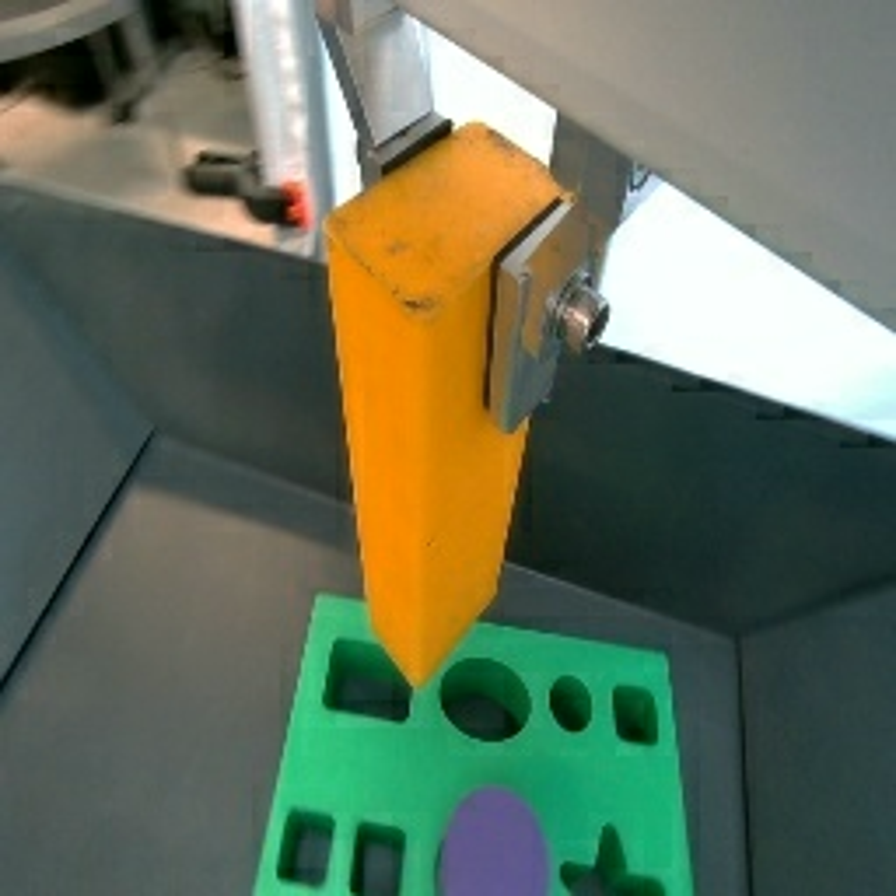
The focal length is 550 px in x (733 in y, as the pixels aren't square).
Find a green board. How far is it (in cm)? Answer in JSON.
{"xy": [376, 771], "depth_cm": 31.0}
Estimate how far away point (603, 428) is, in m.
0.365
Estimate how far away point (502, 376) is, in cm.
12.8
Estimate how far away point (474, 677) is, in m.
0.360
